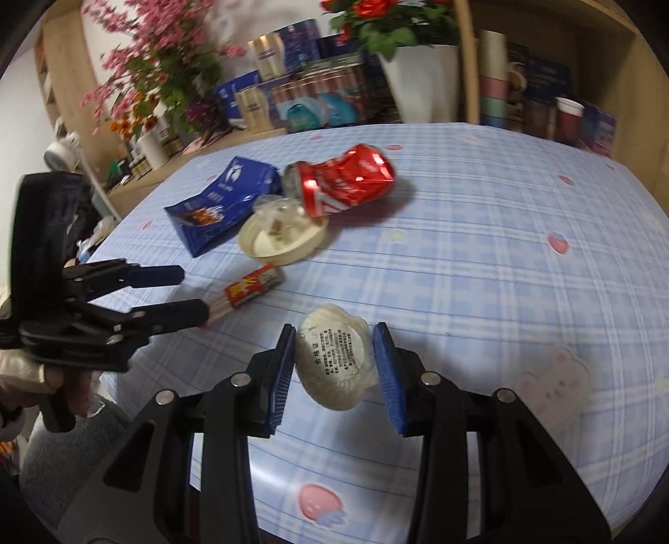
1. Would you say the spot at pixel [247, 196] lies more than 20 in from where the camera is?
no
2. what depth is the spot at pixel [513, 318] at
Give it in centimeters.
14.3 cm
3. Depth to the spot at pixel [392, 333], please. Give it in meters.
0.160 m
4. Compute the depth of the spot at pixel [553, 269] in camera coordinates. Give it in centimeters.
15.6 cm
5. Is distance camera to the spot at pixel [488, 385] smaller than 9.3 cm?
no
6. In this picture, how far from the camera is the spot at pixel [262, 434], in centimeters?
6.4 cm
